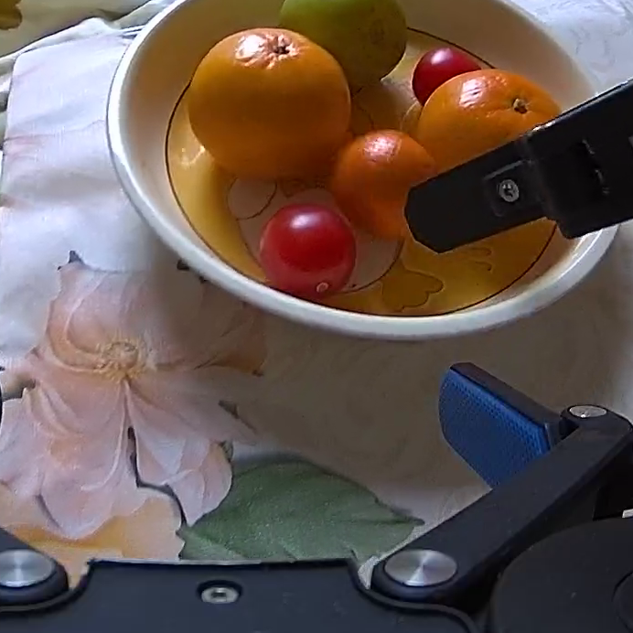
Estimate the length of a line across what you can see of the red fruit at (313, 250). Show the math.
Actual span ≈ 2.9 cm
Edge pixels: (260, 248), (355, 253)
Span in pixels = √((355 - 260)² + (253 - 248)²) = 95 px
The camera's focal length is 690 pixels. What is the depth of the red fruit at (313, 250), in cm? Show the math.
Distance = focal length · actual span / span in pixels = 690 · 2.9 / 95 = 21.1 cm
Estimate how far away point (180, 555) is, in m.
0.177
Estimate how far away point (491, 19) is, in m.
0.281
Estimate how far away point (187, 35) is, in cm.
27.8
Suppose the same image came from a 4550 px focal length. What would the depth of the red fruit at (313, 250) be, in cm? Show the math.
Distance = focal length · actual span / span in pixels = 4550 · 2.9 / 95 = 138.9 cm
